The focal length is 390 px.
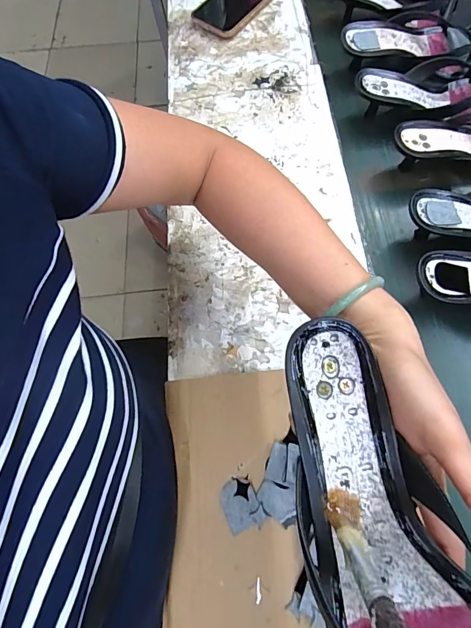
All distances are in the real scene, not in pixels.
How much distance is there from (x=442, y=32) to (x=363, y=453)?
2.161ft

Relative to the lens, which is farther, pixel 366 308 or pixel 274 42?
pixel 274 42

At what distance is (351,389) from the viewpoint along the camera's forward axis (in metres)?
0.25

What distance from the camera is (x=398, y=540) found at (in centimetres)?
24.3

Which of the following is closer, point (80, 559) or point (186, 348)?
point (80, 559)

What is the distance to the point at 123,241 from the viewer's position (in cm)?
135.6

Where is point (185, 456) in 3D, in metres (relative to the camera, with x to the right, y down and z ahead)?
(-0.045, 0.127, 0.405)

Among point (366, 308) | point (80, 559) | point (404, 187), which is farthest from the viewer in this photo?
point (404, 187)

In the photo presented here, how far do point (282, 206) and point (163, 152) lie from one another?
3.80 inches

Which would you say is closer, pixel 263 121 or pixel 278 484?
pixel 278 484

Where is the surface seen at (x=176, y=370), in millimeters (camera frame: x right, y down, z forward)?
(-60, 52, 431)

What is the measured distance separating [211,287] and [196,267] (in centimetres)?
3.1

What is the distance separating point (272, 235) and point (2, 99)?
0.18 meters

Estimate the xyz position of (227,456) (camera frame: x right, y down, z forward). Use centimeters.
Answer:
(-0.6, 12.7, 39.8)

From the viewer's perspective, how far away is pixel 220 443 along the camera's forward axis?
1.317 ft

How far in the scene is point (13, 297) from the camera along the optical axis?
19.0 centimetres

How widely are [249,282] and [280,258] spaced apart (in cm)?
15.8

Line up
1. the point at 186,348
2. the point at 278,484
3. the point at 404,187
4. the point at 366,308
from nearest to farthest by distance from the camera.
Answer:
the point at 366,308 → the point at 278,484 → the point at 186,348 → the point at 404,187

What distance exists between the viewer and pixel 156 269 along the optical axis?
1266 millimetres

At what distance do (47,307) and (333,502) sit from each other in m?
0.19

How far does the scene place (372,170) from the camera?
1.623 ft

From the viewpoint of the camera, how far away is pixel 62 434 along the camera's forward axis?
210 millimetres

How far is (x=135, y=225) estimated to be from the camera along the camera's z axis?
1275mm
